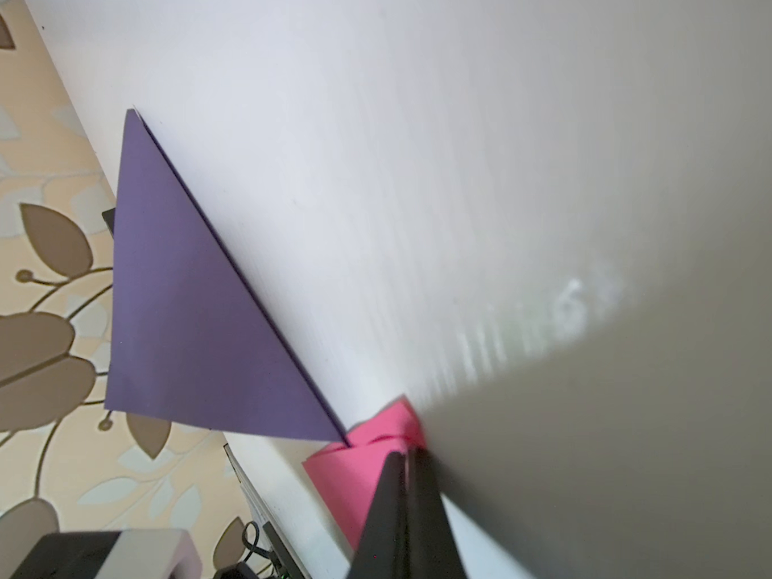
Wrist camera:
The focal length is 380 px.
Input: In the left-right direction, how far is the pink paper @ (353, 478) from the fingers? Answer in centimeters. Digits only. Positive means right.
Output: -1.8
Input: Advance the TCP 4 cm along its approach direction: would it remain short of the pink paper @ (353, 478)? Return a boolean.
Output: False
